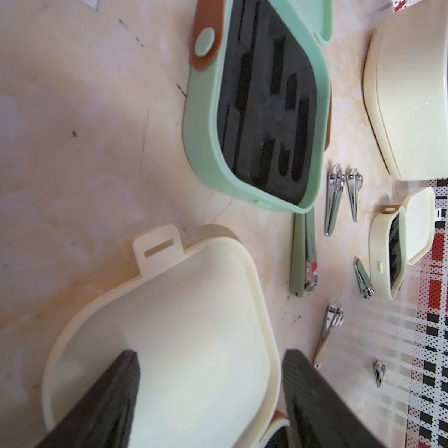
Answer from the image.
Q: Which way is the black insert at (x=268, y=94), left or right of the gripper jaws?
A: right
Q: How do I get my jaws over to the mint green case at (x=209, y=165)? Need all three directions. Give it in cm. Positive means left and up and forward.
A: [-0.1, 5.8, 4.8]
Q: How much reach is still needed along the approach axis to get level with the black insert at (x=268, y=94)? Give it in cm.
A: 10.0
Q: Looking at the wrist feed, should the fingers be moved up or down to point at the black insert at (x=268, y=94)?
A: up
